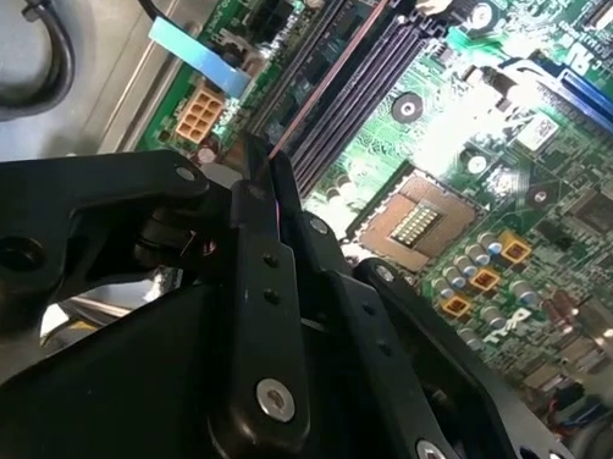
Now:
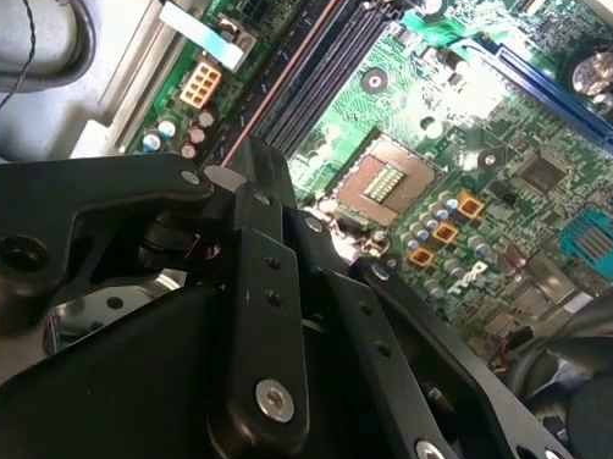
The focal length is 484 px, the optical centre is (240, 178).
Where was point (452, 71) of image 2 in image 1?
[501, 96]
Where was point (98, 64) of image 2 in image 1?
[78, 88]
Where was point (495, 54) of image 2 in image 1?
[556, 77]
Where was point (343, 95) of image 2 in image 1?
[370, 125]
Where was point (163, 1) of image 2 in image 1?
[152, 16]
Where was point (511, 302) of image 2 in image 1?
[556, 352]
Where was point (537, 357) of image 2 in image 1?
[599, 430]
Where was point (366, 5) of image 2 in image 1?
[401, 19]
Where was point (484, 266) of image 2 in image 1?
[526, 313]
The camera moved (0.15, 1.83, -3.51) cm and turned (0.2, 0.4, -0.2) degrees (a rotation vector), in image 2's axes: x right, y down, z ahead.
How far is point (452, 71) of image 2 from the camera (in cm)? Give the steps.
Match in image 1: (501, 96)
Lens distortion: small
With the camera's turn undone = (501, 96) rotated by (-0.2, -0.4, 0.2) degrees = (497, 99)
Shift in x = 497 - 452 = 45 px
Pixels from centre = 497 - 240 = 257 px
Depth = (focal length · move right - pixels from centre · move ahead) / shift = (484 · 0.15 - 257 · (-3.51)) / 45 = (72.6 - (-902.07)) / 45 = 974.67 / 45 = 21.7 cm
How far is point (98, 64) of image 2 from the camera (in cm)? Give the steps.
Match in image 1: (78, 88)
Lens distortion: small
With the camera's turn undone = (78, 88) rotated by (-0.2, -0.4, 0.2) degrees = (75, 89)
Shift in y = 89 - 64 = 25 px
Pixels from centre = 89 - 178 = -89 px
Depth = (focal length · move down - pixels from centre · move ahead) / shift = (484 · 1.83 - (-89) · (-3.51)) / 25 = (885.72 - 312.39) / 25 = 573.33 / 25 = 22.9 cm
